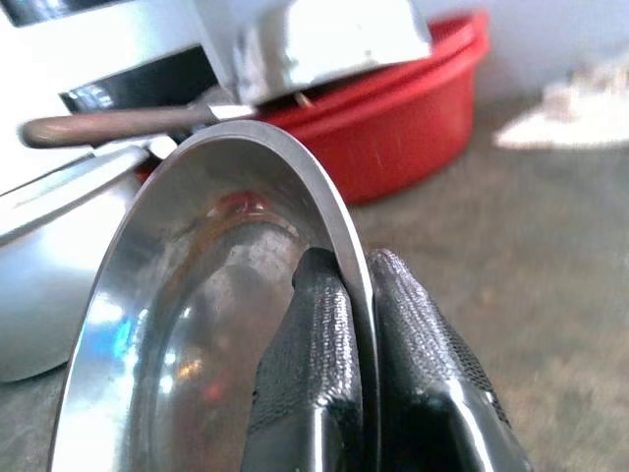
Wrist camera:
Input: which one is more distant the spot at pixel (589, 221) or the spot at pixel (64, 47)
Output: the spot at pixel (64, 47)
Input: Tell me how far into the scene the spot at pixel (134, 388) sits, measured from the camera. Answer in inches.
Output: roughly 7.3 inches
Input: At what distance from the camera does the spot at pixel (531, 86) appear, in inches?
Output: roughly 18.1 inches
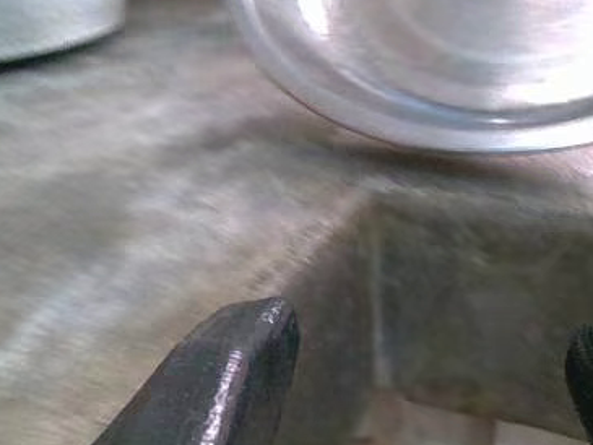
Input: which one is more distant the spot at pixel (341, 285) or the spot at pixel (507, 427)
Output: the spot at pixel (507, 427)
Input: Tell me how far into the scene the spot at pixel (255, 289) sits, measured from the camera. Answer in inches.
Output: roughly 5.5 inches
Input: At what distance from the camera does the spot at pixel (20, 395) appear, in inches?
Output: roughly 4.6 inches
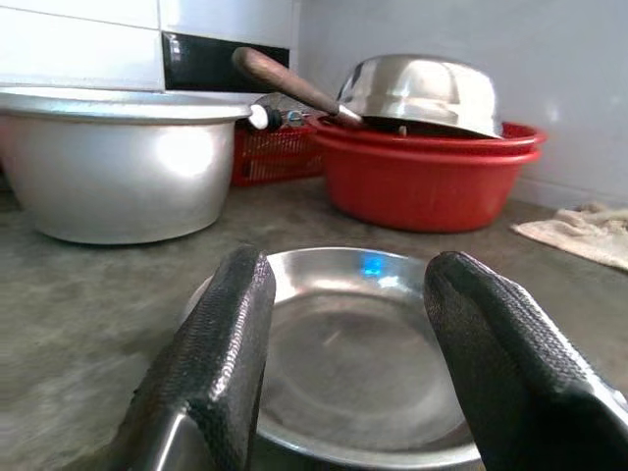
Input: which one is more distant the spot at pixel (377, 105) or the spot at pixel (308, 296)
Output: the spot at pixel (377, 105)
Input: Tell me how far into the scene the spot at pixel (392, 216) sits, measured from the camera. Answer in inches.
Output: roughly 17.0 inches
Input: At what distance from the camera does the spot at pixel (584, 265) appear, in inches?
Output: roughly 15.1 inches
